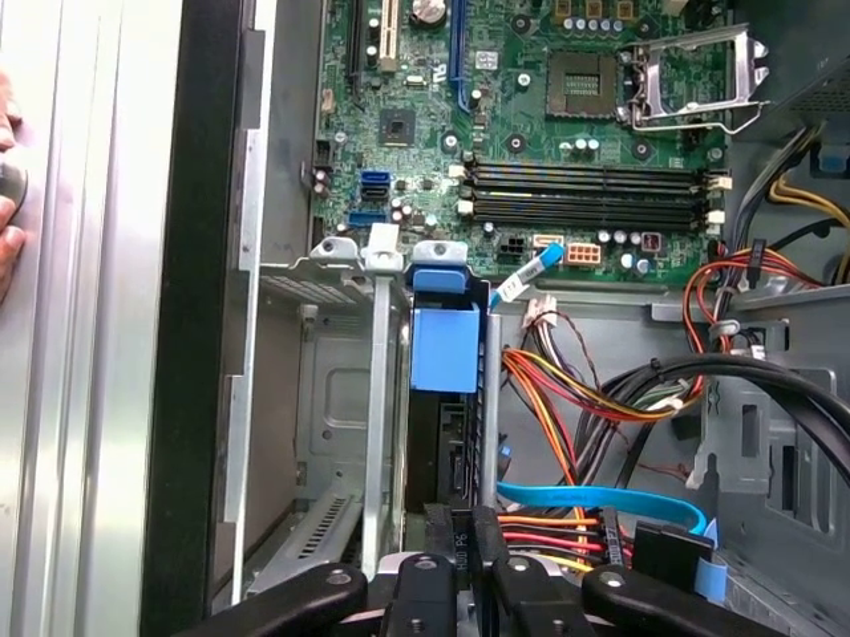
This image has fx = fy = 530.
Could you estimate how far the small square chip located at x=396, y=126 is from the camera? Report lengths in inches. 12.6
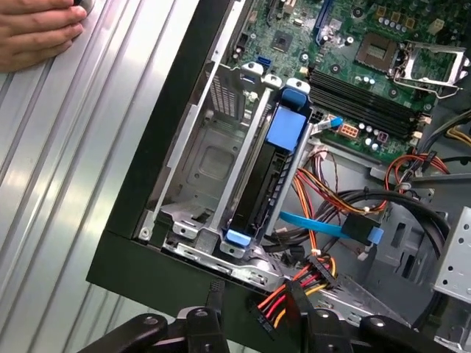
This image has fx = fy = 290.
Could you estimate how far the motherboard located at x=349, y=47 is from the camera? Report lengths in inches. 13.9
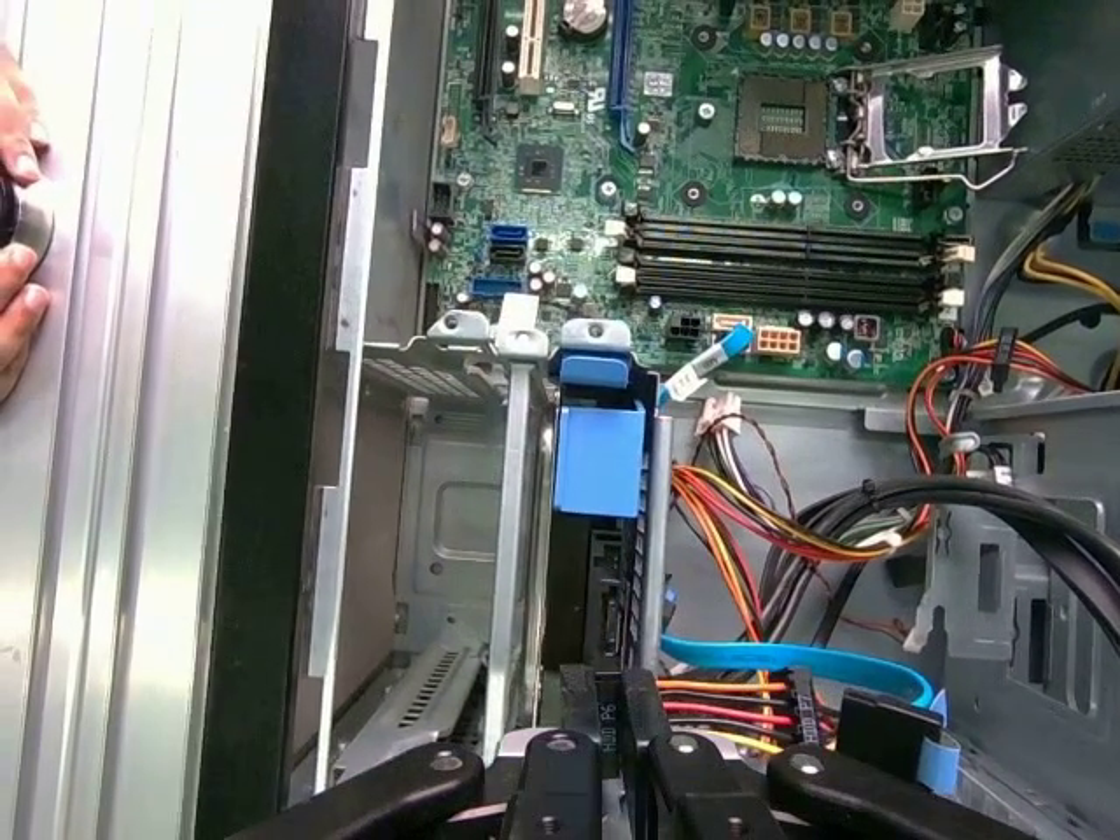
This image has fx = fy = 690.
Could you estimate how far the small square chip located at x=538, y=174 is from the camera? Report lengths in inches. 12.7
